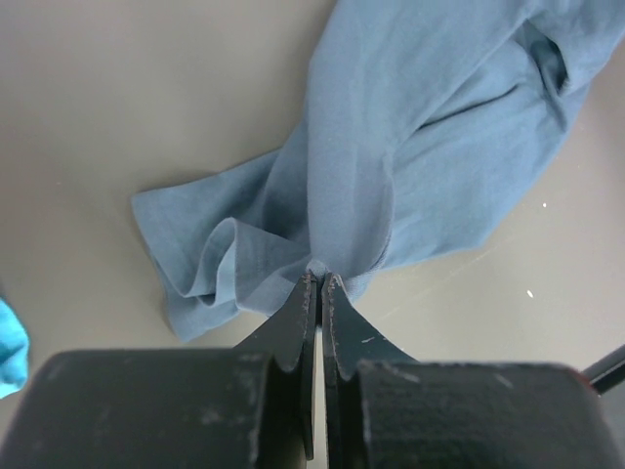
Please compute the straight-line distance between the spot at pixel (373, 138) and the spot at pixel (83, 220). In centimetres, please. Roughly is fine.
24 cm.
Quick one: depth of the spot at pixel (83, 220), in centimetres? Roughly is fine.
30 cm.
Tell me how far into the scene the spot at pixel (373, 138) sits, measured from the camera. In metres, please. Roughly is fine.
0.30 m.
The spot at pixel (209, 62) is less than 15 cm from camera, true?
No.
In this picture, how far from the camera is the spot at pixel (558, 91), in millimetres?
319 mm.
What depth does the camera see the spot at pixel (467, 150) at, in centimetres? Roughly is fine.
32 cm.
